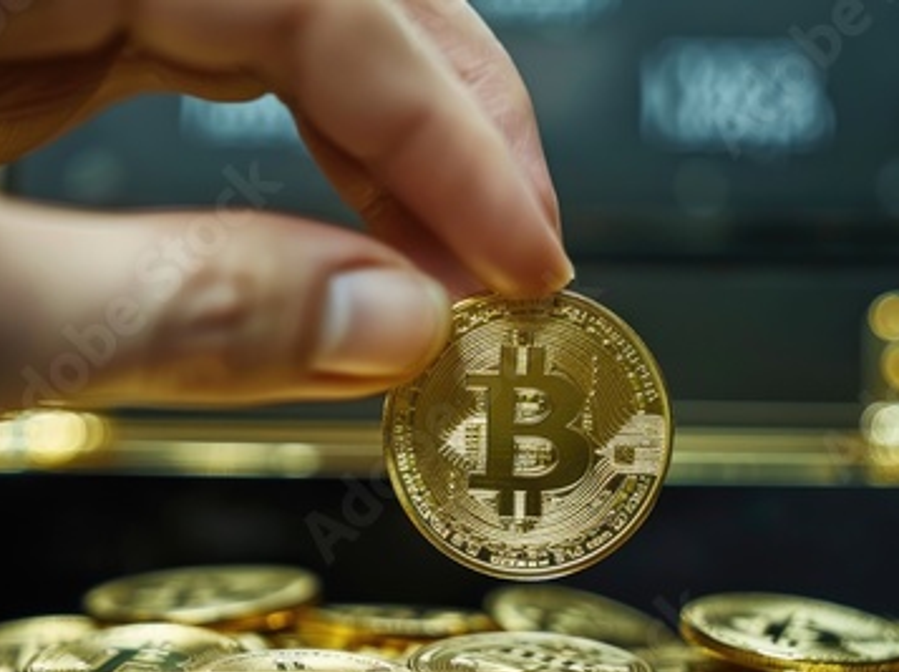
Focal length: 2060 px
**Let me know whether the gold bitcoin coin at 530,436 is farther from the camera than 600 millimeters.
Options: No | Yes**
No

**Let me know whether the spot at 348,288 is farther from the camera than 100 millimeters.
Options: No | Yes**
Yes

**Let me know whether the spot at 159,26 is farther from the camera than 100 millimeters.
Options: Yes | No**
Yes

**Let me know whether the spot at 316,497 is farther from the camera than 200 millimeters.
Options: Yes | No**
Yes

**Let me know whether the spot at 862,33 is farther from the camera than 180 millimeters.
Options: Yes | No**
Yes

